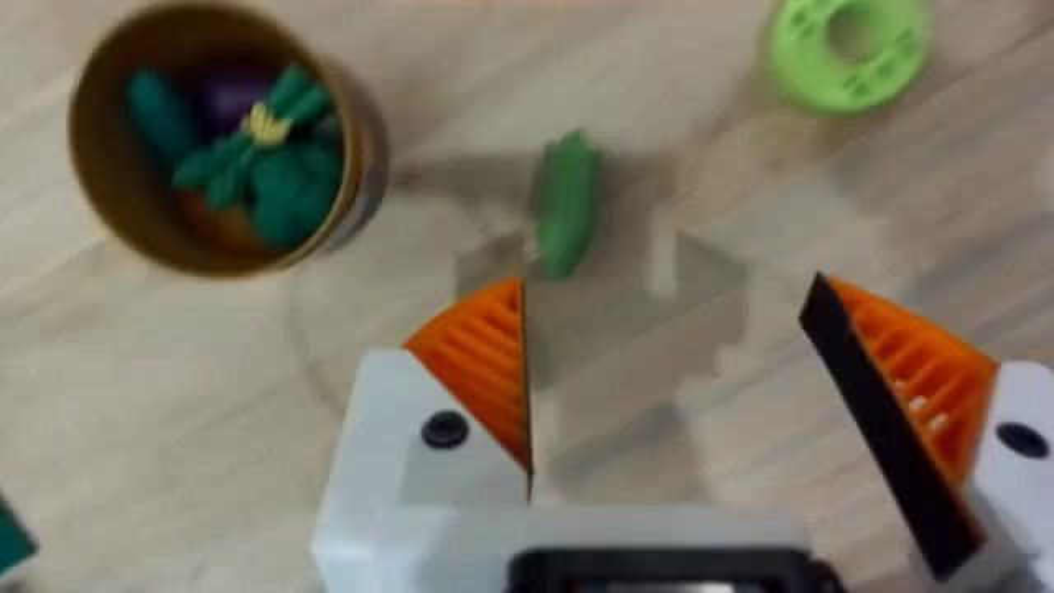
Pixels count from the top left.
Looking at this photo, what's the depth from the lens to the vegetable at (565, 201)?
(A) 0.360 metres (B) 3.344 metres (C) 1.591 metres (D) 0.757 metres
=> (A) 0.360 metres
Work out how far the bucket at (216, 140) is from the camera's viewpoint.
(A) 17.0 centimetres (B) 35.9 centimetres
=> (B) 35.9 centimetres
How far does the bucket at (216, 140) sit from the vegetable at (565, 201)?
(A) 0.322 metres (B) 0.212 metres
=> (B) 0.212 metres
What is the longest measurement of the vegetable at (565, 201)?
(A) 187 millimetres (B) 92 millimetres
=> (B) 92 millimetres
